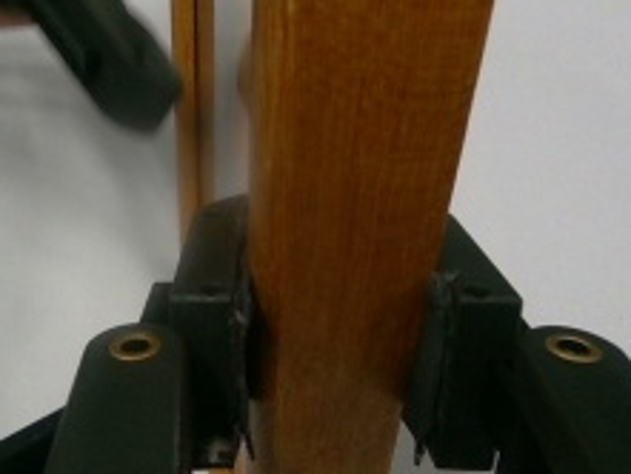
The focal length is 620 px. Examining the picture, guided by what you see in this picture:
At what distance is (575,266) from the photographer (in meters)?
0.267

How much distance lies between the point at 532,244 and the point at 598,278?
0.028m

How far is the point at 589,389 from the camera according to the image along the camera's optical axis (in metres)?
0.068

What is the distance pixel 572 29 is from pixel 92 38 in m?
0.323

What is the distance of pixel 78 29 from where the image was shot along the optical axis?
13.7 centimetres

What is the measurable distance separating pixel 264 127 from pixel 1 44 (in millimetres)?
311

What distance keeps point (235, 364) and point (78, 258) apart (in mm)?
187

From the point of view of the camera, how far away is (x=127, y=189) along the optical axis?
264mm

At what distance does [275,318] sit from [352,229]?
1.6 cm

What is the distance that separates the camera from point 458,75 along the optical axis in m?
0.064

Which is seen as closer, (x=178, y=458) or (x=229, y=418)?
(x=178, y=458)

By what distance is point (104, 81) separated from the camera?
139 millimetres

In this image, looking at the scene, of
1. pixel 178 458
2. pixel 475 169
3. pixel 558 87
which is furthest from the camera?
pixel 558 87

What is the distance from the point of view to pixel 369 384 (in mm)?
85

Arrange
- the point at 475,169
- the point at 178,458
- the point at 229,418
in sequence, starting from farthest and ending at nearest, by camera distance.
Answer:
the point at 475,169 > the point at 229,418 > the point at 178,458

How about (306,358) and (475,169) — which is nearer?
(306,358)

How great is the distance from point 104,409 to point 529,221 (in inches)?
9.78

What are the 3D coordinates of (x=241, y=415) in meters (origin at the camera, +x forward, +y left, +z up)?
(0.075, 0.009, -0.022)

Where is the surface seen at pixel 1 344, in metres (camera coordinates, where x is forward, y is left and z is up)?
(0.213, 0.113, -0.039)

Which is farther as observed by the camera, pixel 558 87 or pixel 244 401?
pixel 558 87

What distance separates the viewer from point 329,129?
64 mm

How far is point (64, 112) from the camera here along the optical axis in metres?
0.289

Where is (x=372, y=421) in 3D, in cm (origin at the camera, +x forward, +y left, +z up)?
(8.9, -0.8, -2.6)
